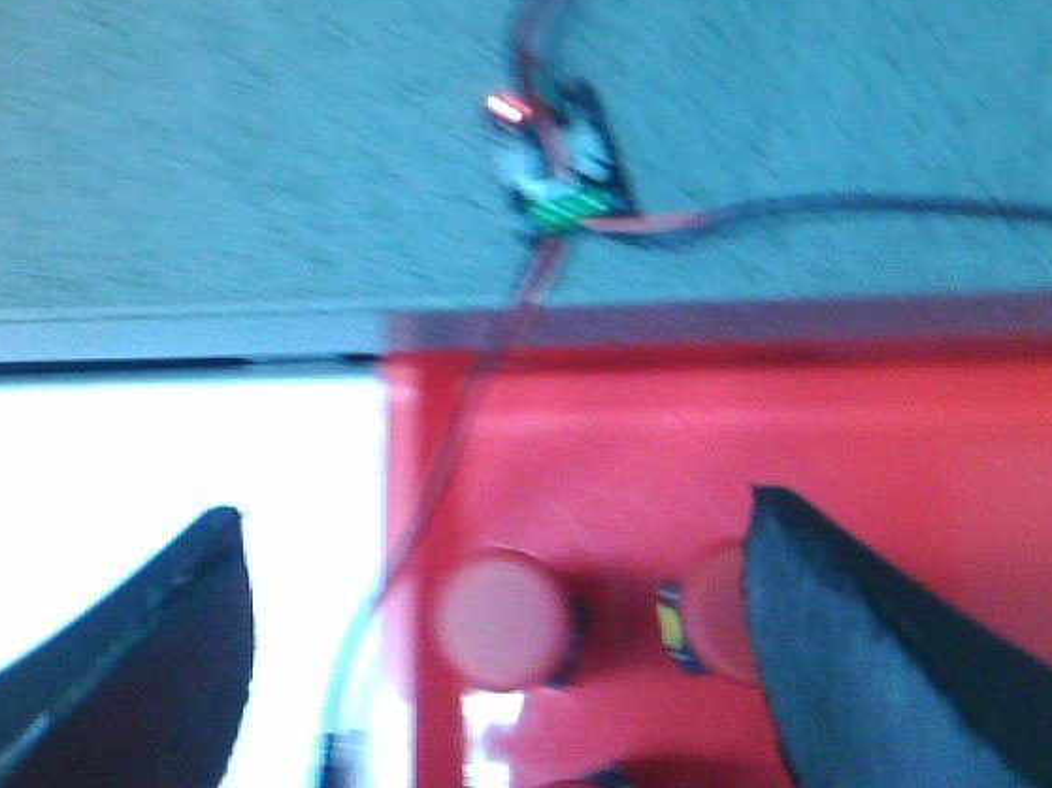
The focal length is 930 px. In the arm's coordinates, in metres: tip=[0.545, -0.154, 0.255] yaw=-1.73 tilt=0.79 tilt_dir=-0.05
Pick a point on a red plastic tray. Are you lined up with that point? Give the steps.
Red plastic tray: pixel (613, 462)
Spot straight below the gripper: (572, 658)
Gap right in the image ≈ 0.016 m
Gap up in the image ≈ 0.071 m
Image right, in the arm's axes = (cos(yaw), sin(yaw)) = (cos(-1.73), sin(-1.73)) = (-0.159, -0.987)
Image up, in the arm's axes = (-sin(yaw), cos(yaw)) = (0.987, -0.159)
Move = gap right × image right + gap up × image up = 0.016 × (-0.159, -0.987) + 0.071 × (0.987, -0.159) = (0.068, -0.027) m
Goal = tip + move = (0.545, -0.154) + (0.068, -0.027) = (0.613, -0.181) m
Length of the move = √(0.068² + (-0.027)²) = 0.073 m
Lined up (within 0.02 m)? 0.073 ≥ 0.02, so no
